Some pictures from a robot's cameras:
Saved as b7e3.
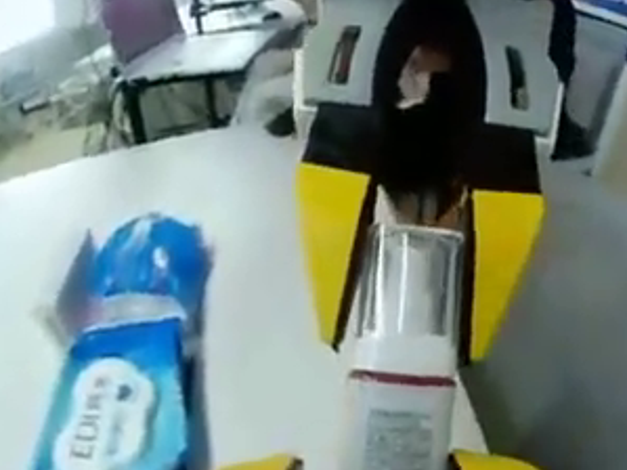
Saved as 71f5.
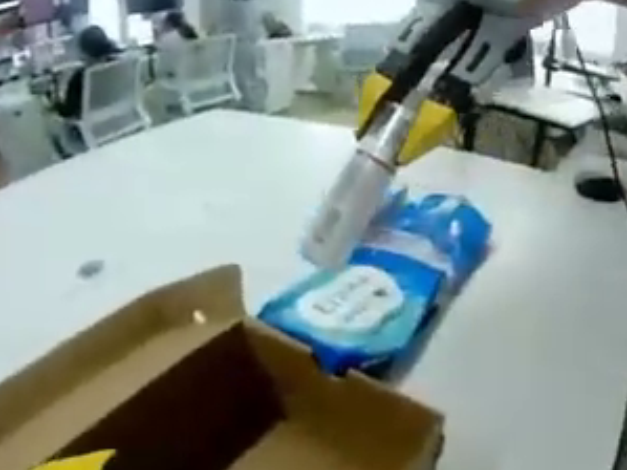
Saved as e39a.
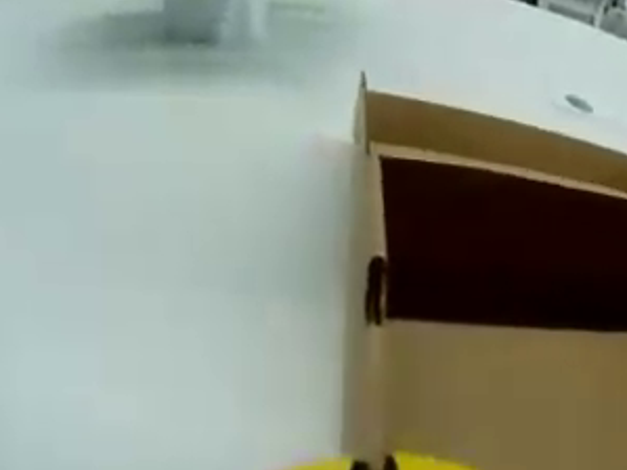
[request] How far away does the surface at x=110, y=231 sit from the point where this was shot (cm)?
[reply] About 27.4cm.
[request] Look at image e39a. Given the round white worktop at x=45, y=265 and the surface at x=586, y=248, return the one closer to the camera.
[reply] The surface at x=586, y=248.
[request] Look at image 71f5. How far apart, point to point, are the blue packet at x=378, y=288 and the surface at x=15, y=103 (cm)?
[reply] About 301.4cm.
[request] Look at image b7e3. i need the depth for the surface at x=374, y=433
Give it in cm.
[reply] About 9.9cm.
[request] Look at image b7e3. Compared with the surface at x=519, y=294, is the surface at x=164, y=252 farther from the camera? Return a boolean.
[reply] True
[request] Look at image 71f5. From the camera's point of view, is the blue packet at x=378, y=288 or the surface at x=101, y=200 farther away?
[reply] The surface at x=101, y=200.
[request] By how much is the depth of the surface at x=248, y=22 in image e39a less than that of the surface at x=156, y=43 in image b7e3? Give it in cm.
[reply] 38.0cm.
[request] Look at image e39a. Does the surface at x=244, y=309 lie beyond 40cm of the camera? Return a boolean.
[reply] False
